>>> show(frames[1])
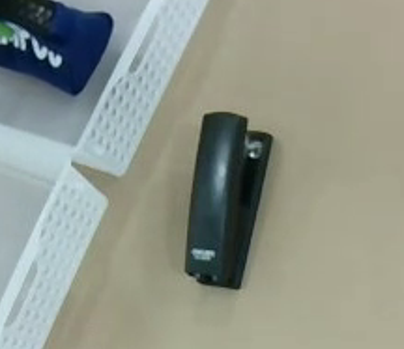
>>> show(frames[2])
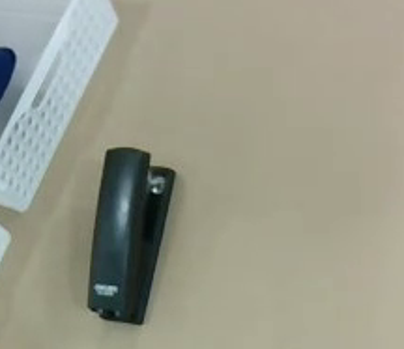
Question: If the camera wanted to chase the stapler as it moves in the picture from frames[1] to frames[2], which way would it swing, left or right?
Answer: left

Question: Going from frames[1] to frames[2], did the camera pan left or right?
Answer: right

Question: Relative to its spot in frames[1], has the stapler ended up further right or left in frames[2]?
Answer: left

